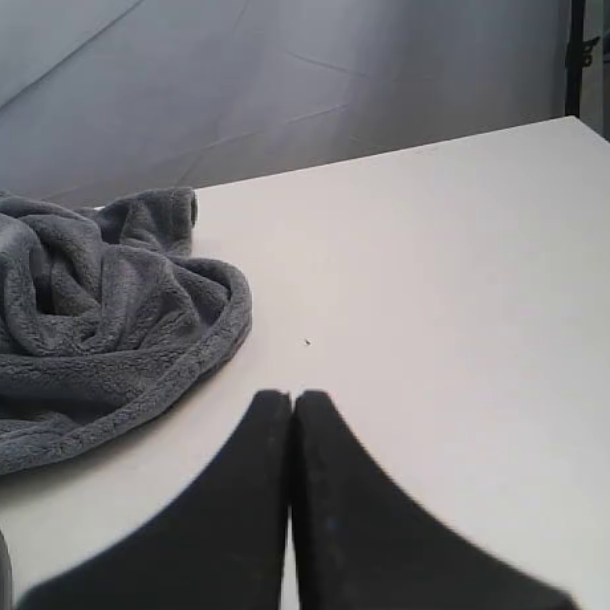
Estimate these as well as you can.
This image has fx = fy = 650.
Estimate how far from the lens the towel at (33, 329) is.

approximately 0.364 metres

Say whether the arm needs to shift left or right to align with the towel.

left

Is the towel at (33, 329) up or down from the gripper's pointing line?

down

